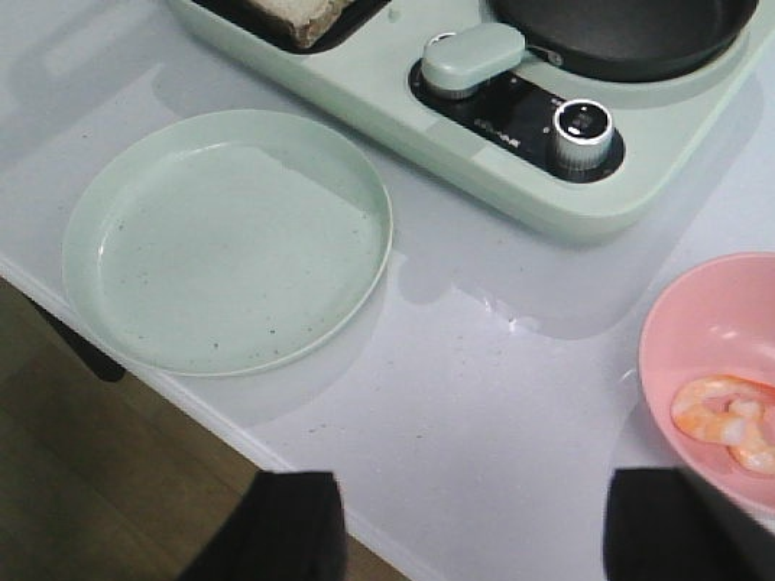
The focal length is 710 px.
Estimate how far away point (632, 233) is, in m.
0.439
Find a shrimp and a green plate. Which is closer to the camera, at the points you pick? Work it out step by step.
Shrimp: pixel (759, 455), depth ≈ 35.9 cm
Green plate: pixel (229, 239), depth ≈ 42.6 cm
Depths: 35.9 < 42.6
Closer: shrimp
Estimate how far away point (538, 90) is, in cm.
41.0
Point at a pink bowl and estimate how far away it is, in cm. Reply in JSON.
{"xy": [762, 317], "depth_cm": 37.9}
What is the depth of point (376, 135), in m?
0.428
